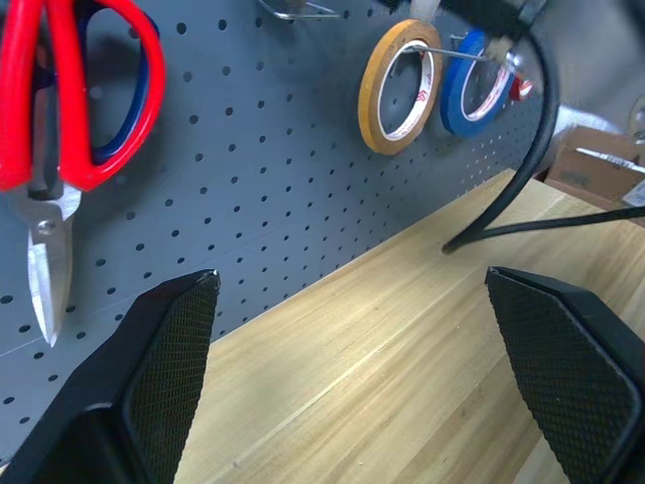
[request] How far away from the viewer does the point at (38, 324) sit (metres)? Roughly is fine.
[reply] 0.22 m
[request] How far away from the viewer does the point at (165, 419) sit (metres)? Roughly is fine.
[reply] 0.07 m
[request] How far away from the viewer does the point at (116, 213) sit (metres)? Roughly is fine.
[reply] 0.21 m
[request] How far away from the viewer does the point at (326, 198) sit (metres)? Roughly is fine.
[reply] 0.34 m
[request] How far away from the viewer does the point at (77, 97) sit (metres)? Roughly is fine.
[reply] 0.15 m
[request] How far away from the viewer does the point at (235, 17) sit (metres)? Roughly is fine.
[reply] 0.20 m
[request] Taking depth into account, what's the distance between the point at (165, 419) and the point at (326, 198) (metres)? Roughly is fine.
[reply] 0.28 m
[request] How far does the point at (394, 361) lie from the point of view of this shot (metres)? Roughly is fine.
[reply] 0.34 m
